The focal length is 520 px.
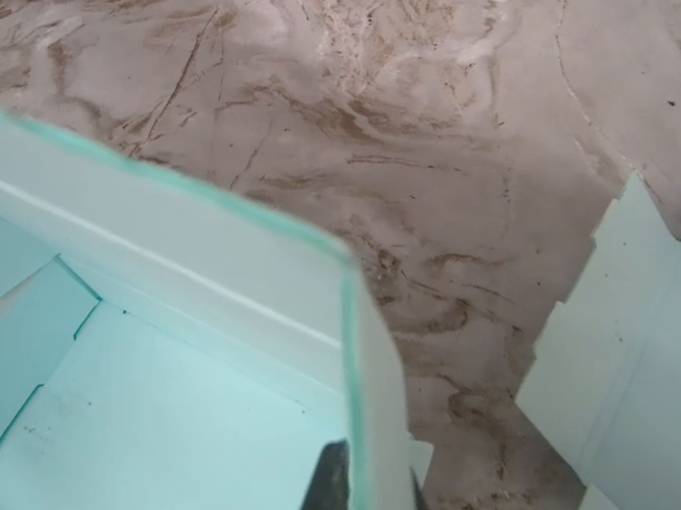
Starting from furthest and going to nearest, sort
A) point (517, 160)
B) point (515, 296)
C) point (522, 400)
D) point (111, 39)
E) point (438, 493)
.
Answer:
1. point (111, 39)
2. point (517, 160)
3. point (515, 296)
4. point (438, 493)
5. point (522, 400)

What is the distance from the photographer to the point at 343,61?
27.5 cm

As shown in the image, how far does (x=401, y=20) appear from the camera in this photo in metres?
0.281

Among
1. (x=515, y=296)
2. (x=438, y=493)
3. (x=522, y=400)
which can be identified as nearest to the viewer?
(x=522, y=400)

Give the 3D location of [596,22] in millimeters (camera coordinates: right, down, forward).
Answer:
(139, -118, 264)

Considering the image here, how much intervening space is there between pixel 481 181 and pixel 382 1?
12.4cm

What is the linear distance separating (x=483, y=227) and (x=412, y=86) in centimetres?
8.2

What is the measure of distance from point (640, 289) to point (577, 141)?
0.240 feet

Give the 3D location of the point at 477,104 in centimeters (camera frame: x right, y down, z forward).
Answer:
(7.0, -7.2, 25.5)

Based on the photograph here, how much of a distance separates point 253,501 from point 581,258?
0.508ft

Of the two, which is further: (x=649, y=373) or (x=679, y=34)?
(x=679, y=34)

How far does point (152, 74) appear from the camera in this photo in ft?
0.945

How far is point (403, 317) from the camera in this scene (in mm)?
221

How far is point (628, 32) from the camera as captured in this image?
0.851ft

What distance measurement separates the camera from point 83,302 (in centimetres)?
22.4

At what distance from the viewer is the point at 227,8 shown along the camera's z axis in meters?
0.301

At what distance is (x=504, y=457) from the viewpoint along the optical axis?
0.199 metres

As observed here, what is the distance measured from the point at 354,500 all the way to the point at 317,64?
0.800 feet

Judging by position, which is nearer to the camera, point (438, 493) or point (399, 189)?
point (438, 493)

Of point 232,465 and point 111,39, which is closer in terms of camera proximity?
point 232,465

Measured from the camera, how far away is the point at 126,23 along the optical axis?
1.007ft

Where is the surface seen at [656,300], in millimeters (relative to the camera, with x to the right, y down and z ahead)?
(126, 16, 208)

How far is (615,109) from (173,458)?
239 mm
